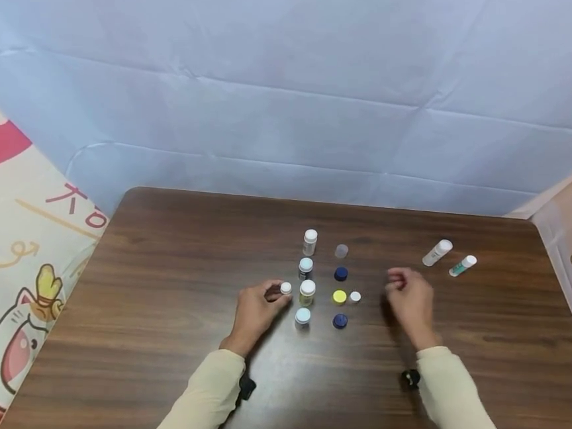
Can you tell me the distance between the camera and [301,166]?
655 mm

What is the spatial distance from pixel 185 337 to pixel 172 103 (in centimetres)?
46.0

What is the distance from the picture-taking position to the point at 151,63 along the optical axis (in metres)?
0.456

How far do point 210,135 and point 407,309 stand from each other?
478 millimetres

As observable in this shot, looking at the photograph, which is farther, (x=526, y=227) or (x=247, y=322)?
(x=526, y=227)

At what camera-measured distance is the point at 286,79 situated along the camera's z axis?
1.471ft

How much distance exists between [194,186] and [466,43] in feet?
2.047

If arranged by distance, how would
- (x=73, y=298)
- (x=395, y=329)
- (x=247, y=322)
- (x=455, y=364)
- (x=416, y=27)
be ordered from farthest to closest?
(x=73, y=298), (x=395, y=329), (x=247, y=322), (x=455, y=364), (x=416, y=27)

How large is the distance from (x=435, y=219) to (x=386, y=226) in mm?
139

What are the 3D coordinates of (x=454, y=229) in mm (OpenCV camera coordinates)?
(415, 42, 744)

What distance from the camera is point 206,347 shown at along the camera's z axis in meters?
0.597

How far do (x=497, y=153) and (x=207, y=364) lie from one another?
620mm

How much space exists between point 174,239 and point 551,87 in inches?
29.95

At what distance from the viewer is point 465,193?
671 mm

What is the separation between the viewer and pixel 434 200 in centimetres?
72.5

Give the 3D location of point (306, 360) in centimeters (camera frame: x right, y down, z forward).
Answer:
(3.9, 29.0, 57.2)

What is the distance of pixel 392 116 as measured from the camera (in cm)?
48.4

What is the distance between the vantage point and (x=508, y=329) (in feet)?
1.955

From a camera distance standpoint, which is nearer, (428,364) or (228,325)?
(428,364)

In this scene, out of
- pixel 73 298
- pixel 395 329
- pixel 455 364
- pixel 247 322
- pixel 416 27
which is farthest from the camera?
pixel 73 298

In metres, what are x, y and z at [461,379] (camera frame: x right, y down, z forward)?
(0.238, 0.250, 0.414)

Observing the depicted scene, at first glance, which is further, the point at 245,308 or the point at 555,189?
the point at 555,189

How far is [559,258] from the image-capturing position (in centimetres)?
64.2
